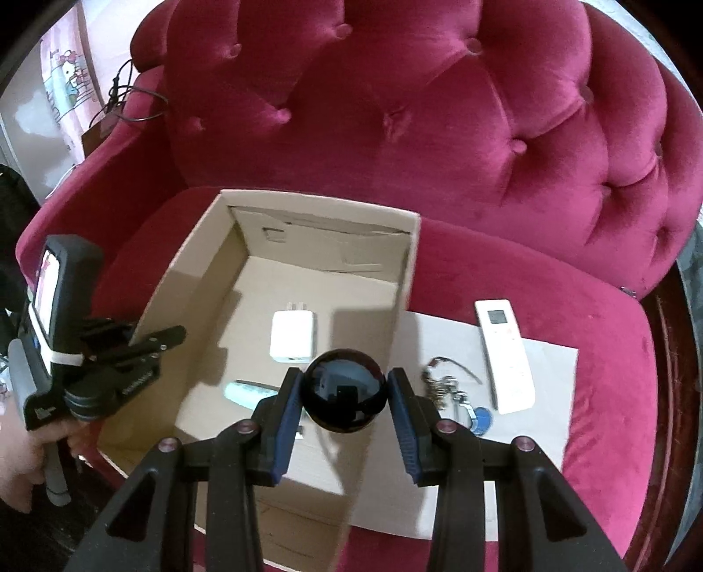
How much distance separates the camera from the black ball at (346, 390)? I need it in centimetres. Don't use digits.
Ten centimetres.
How much distance separates the camera from the white charger at (293, 337)? I need it in centimetres. Don't use digits.
Twenty-seven centimetres.
How much distance separates the camera from point (468, 296)? I need it in centimetres. Don't use digits.
Thirty-two centimetres.
How much distance separates the camera from point (215, 125)? I need it in centimetres. Don't use digits.
Thirty-seven centimetres.
How much distance separates the camera from the cardboard box at (185, 273)? I need it in centimetres. Don't use digits.
Twenty-three centimetres.
How much distance separates the camera from point (404, 75)? I need it in centimetres. Don't use digits.
Twenty-five centimetres.
Okay, point (168, 256) versus point (368, 94): which one's closer to the camera?
Point (368, 94).
What depth does the camera see point (433, 395) at? I need it in centimetres. Don't use digits.
Twenty-six centimetres.
